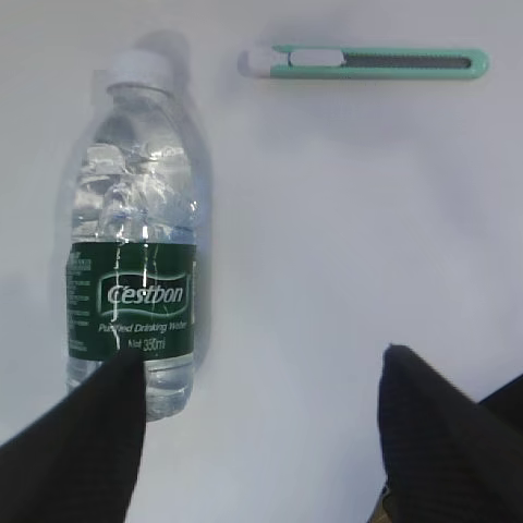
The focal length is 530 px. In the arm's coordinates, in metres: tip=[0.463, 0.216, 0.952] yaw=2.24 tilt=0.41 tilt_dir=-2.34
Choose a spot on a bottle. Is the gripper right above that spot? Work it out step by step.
Bottle: pixel (135, 215)
Going straight down, the gripper lands at: (278, 311)
Gap right in the image ≈ -0.065 m
Gap up in the image ≈ 0.049 m
Image right, in the arm's axes = (cos(yaw), sin(yaw)) = (cos(2.24), sin(2.24)) = (-0.620, 0.784)
Image up, in the arm's axes = (-sin(yaw), cos(yaw)) = (-0.784, -0.620)
Move = gap right × image right + gap up × image up = -0.065 × (-0.620, 0.784) + 0.049 × (-0.784, -0.620) = (0.002, -0.081) m
Target = tip + move = (0.463, 0.216) + (0.002, -0.081) = (0.465, 0.135) m
Length of the move = √(0.002² + (-0.081)²) = 0.081 m
Lined up (within 0.02 m)? 0.081 ≥ 0.02, so no
